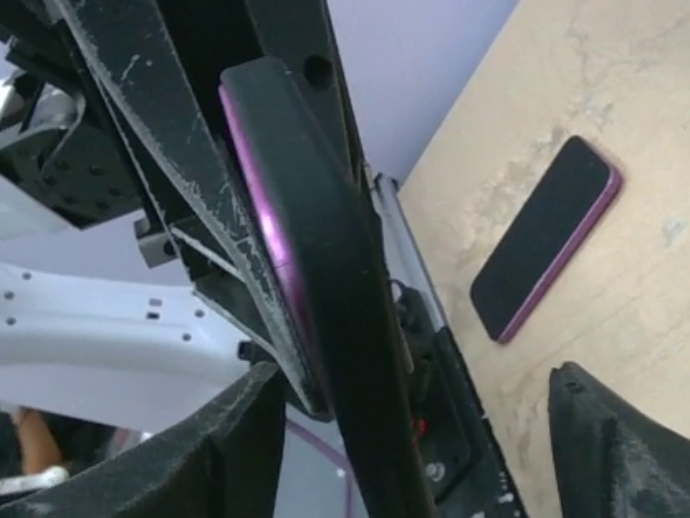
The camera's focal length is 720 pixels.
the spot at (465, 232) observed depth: 60cm
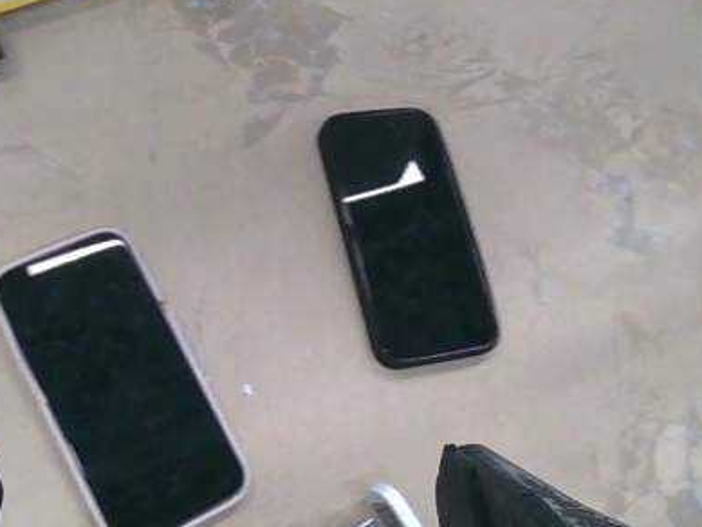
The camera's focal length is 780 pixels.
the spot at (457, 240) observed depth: 45cm
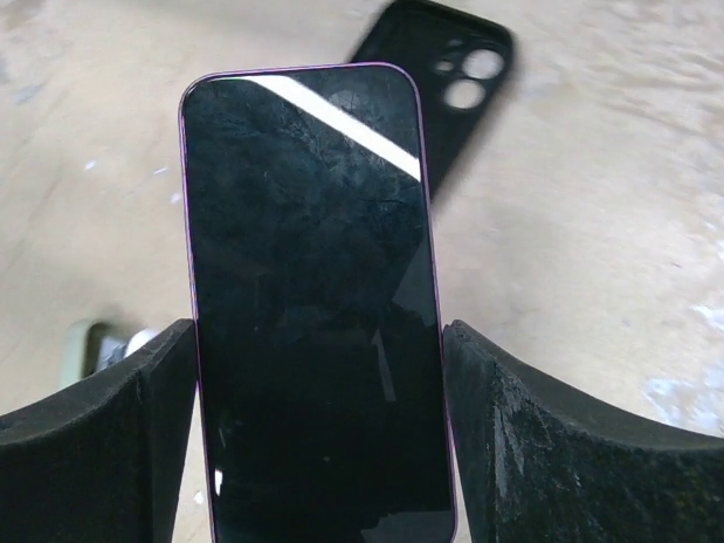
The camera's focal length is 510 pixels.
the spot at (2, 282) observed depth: 31cm
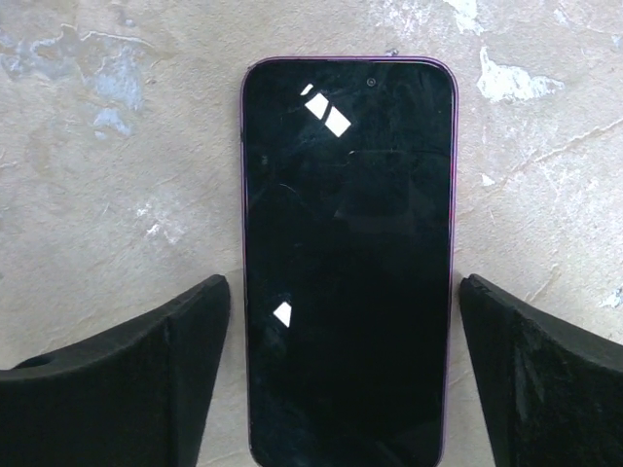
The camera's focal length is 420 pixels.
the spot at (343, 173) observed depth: 14cm
